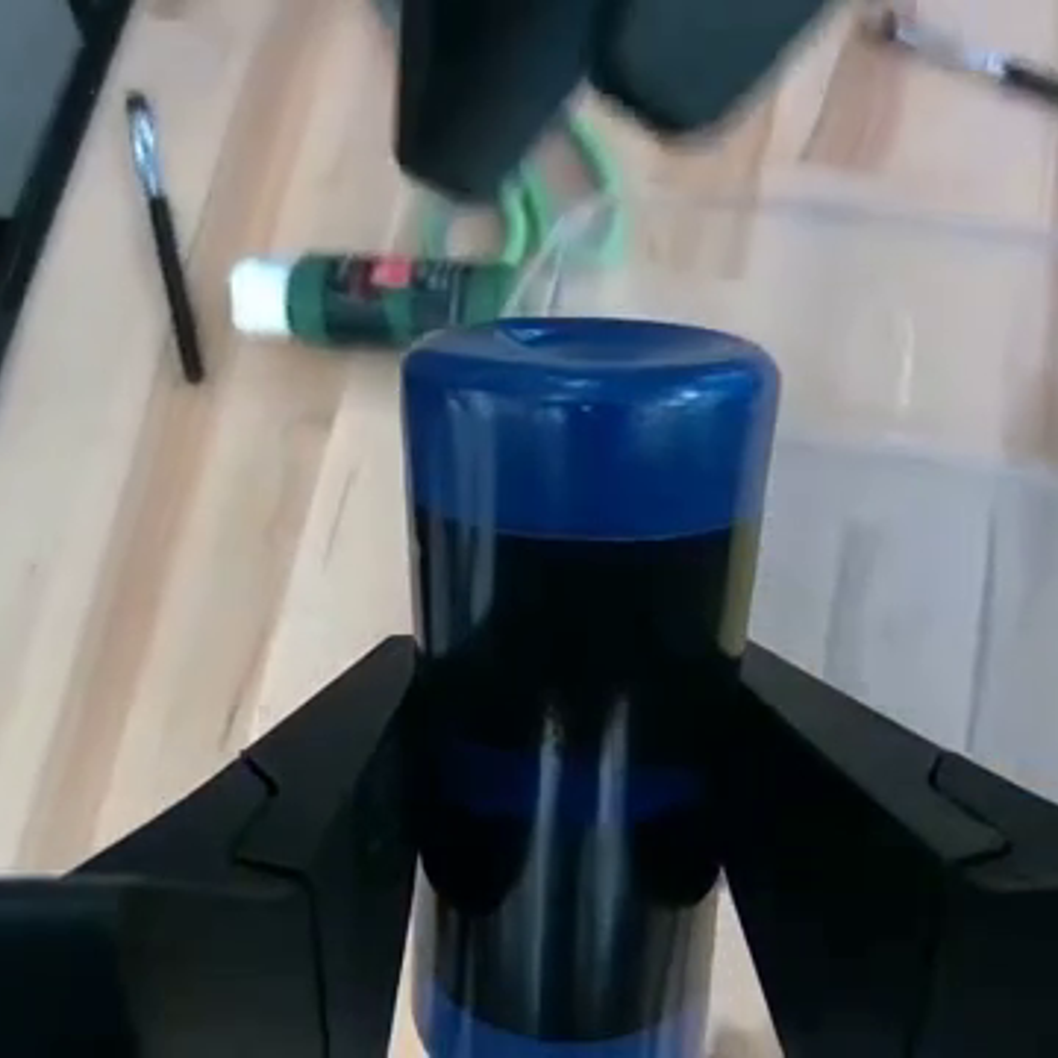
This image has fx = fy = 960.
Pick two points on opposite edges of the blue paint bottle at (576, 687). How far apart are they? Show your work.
Physical span: about 3.0 cm
Endpoints: (413, 686), (742, 689)
Span in pixels = sqrt((742 - 413)^2 + (689 - 686)^2) = 329 px
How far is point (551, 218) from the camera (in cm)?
34.7
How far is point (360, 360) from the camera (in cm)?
35.1
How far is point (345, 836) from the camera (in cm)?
6.7
